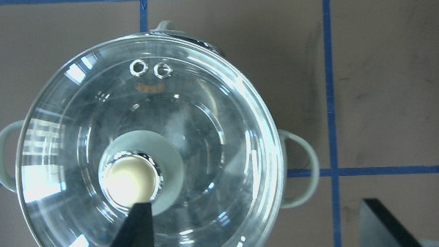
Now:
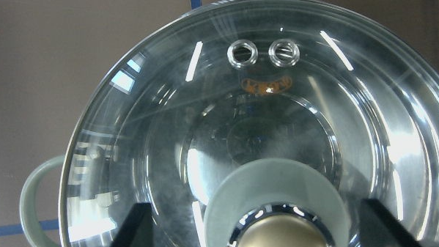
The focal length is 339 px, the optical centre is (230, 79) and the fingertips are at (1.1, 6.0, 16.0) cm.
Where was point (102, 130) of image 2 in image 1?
[51, 109]
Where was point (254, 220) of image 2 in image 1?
[124, 156]
